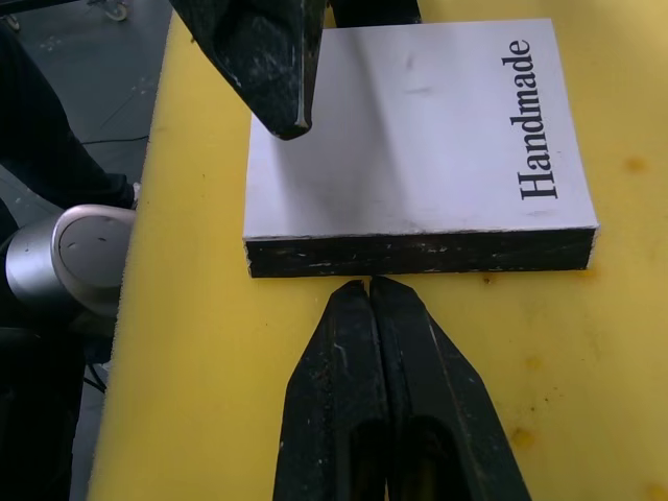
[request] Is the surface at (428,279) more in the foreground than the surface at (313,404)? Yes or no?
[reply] no
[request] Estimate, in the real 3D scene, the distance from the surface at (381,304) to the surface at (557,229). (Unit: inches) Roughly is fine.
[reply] about 2 inches
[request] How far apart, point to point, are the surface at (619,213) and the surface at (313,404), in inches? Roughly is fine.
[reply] about 4 inches
